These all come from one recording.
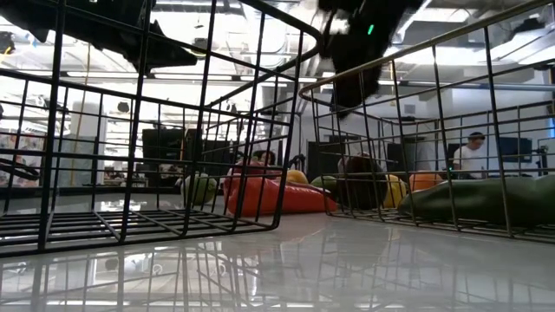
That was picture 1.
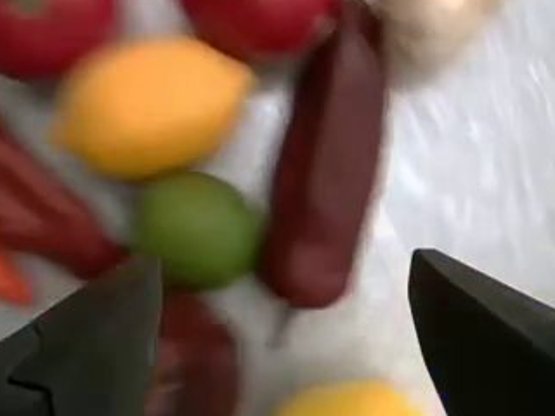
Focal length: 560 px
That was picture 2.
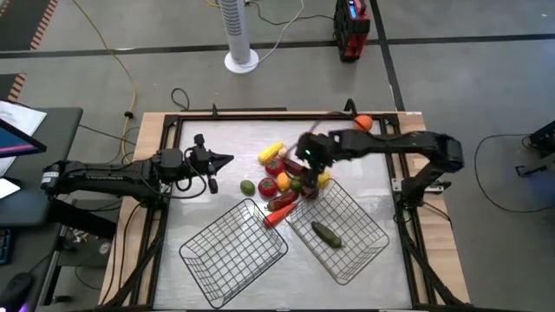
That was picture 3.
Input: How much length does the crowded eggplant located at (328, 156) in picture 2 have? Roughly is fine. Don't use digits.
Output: Twelve centimetres
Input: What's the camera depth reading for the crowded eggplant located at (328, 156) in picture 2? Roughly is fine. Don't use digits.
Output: Twenty-one centimetres
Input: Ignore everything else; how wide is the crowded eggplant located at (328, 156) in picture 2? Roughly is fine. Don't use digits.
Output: Four centimetres
